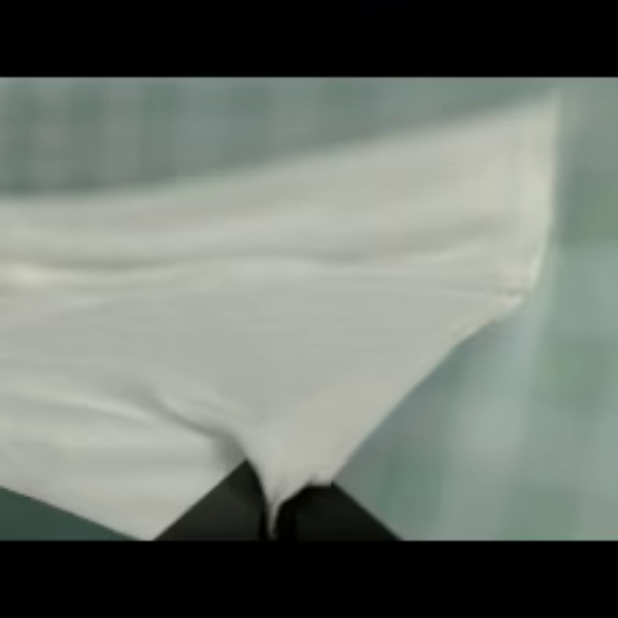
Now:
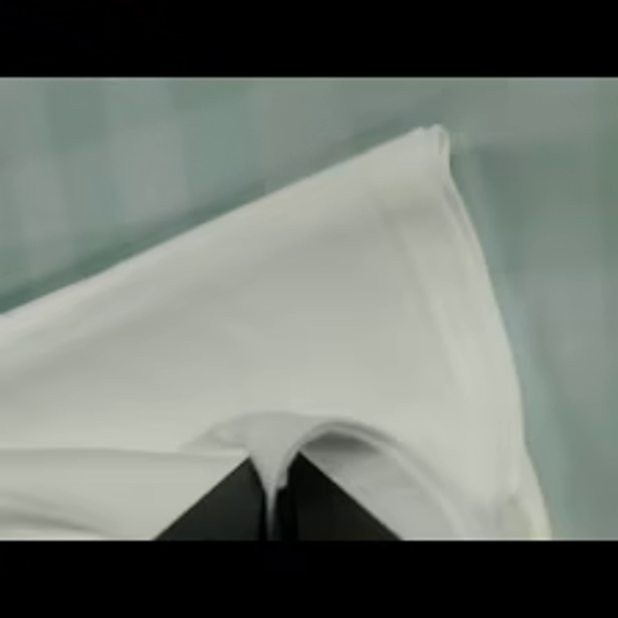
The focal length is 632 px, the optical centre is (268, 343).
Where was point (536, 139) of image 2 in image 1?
out of view
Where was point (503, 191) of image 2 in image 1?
out of view
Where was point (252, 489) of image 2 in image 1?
on the gripper
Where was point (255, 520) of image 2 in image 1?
on the gripper
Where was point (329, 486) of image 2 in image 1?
on the gripper
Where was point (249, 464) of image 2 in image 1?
on the gripper
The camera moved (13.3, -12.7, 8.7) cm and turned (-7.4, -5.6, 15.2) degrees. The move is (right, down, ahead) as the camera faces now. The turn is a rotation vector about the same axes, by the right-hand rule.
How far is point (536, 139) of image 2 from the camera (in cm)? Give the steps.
Match in image 1: out of view, so can't triangulate
Depth by eye ≈ 20.6 cm
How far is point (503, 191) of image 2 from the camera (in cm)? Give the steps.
Match in image 1: out of view, so can't triangulate
Depth by eye ≈ 21.5 cm
